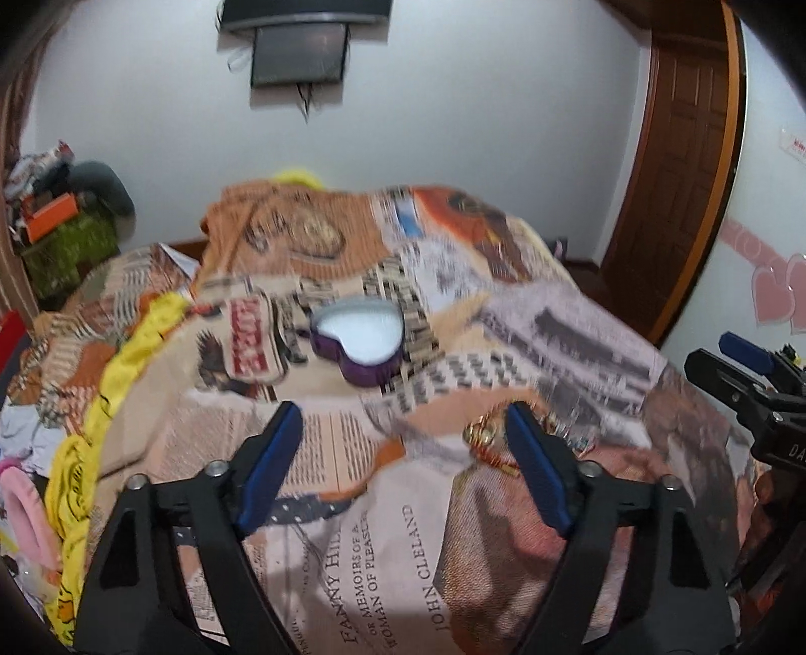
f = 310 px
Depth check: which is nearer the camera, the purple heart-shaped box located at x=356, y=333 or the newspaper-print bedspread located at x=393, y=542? newspaper-print bedspread
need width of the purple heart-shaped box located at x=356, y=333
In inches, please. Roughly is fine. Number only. 4
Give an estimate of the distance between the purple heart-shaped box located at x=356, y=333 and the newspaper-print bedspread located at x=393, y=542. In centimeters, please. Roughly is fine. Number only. 21
